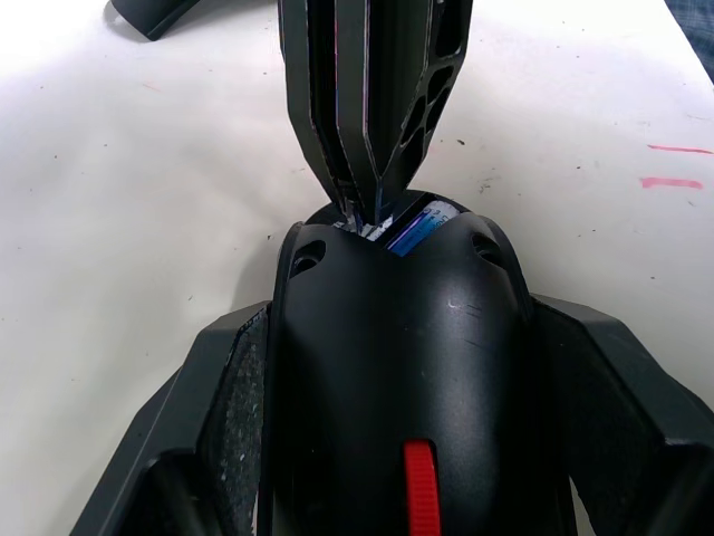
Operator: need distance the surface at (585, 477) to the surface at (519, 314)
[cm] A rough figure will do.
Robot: About 3 centimetres.
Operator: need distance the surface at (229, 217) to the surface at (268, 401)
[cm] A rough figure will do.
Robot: About 7 centimetres.
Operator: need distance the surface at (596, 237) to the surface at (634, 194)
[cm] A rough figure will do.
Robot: About 3 centimetres.
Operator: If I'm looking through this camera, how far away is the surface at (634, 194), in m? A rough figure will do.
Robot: 0.15 metres, roughly.
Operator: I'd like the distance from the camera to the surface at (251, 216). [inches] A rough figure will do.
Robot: 6 inches or so.
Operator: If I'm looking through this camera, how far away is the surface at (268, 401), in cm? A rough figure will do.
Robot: Its depth is about 8 centimetres.
